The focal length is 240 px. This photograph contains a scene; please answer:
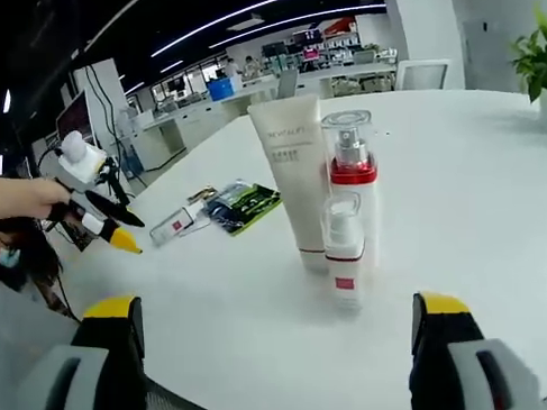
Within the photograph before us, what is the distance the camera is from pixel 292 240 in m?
0.314

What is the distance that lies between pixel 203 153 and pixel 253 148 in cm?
22.9

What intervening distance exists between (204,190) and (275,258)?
30.5 centimetres

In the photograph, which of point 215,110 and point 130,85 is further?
point 130,85

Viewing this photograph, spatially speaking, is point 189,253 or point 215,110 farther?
point 215,110

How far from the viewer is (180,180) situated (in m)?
0.643

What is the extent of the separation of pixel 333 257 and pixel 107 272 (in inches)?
16.82

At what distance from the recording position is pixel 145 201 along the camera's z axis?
59.5 cm

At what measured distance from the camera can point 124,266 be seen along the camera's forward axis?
0.366 meters

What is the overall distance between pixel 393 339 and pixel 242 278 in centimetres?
18.9

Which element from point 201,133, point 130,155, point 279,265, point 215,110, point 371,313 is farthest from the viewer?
point 130,155

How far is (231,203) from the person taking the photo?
43.8 cm

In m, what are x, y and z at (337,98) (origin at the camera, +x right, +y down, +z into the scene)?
(0.299, -0.497, 0.996)

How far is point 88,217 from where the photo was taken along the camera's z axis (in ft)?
0.853

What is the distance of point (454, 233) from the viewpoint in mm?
228

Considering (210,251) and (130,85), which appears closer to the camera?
(210,251)

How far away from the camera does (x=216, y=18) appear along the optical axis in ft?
12.054

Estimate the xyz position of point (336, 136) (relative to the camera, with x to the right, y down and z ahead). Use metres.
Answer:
(0.046, -0.050, 0.165)

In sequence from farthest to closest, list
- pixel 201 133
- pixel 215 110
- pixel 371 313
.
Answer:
pixel 201 133 > pixel 215 110 > pixel 371 313

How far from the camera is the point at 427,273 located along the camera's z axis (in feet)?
0.667

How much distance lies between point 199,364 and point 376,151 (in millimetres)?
483

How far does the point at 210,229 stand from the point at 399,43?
9.298ft

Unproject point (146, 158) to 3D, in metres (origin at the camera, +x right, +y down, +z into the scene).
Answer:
(-2.095, -0.738, 3.444)
